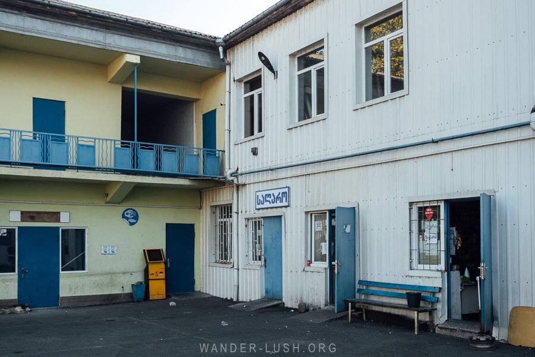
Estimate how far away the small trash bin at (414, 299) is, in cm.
977.3
